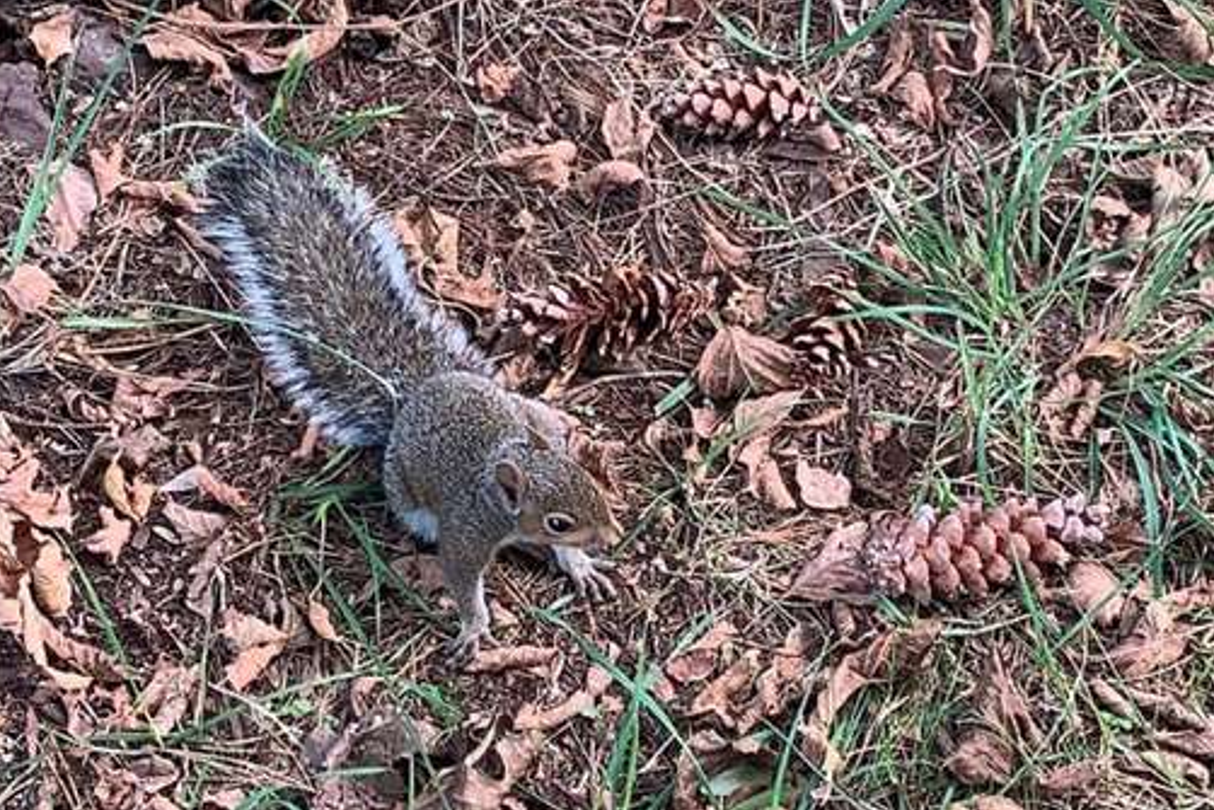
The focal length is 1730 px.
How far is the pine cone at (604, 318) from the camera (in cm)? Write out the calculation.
Opposite edges: (492, 343), (715, 293)
Physical size ≈ 37.2 cm
Size in the image = √((715 − 492)² + (343 − 293)²) = 229 px
Distance from the camera = focal length × physical size ÷ size in the image = 1730 × 37.2 ÷ 229 = 281.0 cm
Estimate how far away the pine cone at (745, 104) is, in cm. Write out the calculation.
Opposite edges: (654, 108), (826, 118)
Physical size ≈ 30.5 cm
Size in the image = √((826 − 654)² + (118 − 108)²) = 172 px
Distance from the camera = focal length × physical size ÷ size in the image = 1730 × 30.5 ÷ 172 = 306.8 cm
